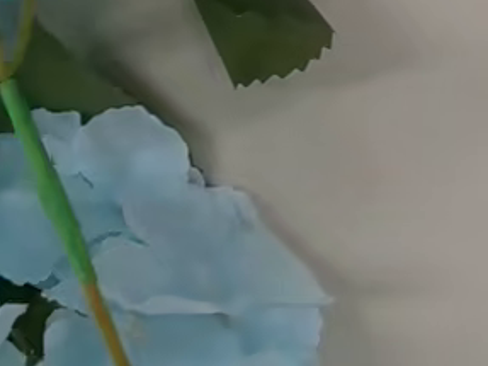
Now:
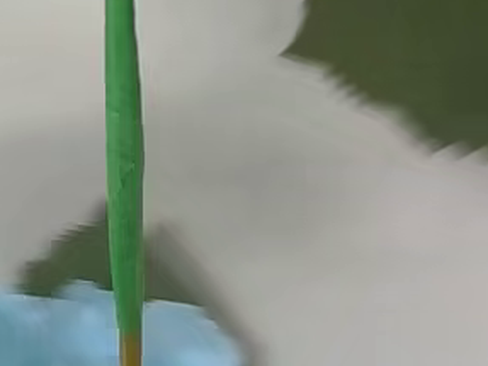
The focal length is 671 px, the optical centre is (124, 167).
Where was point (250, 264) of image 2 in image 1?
[167, 46]
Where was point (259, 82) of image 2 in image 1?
out of view
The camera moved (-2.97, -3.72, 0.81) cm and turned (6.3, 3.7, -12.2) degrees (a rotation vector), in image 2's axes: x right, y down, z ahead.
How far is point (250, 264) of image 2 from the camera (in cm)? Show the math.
Match in image 1: (167, 46)
Lens distortion: small
Corrected for the turn = (167, 46) rotated by (-6.3, -3.7, 12.2) degrees = (140, 128)
Shift in y = 128 - 264 = -136 px
Pixels from centre = 128 - 167 = -39 px
Depth = (focal length * move down - pixels from centre * move ahead) / shift = (671 * (-3.72) - (-39) * 0.81) / (-136) = (-2496.12 - (-31.59)) / (-136) = -2464.53 / (-136) = 18.1 cm
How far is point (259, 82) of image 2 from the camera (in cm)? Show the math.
Match in image 1: out of view, so can't triangulate
Depth ≈ 17.8 cm
